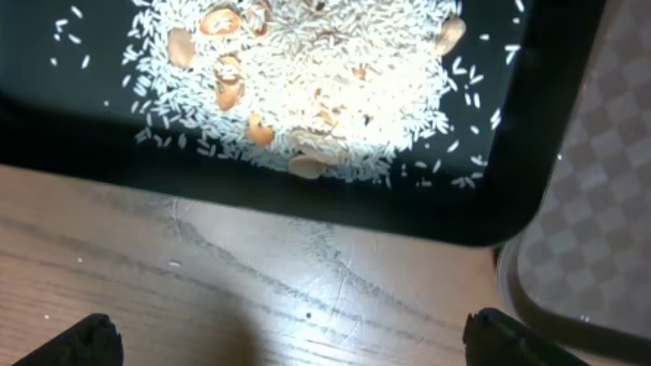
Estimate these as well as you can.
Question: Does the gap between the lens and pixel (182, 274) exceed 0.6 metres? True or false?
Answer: False.

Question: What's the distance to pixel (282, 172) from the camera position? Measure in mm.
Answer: Around 234 millimetres.

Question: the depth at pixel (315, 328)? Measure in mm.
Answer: Around 268 millimetres.

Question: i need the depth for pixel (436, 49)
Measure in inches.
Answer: Around 8.6 inches.

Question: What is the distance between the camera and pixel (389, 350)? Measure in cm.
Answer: Around 27.3 centimetres.

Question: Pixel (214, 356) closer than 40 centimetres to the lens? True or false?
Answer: True.

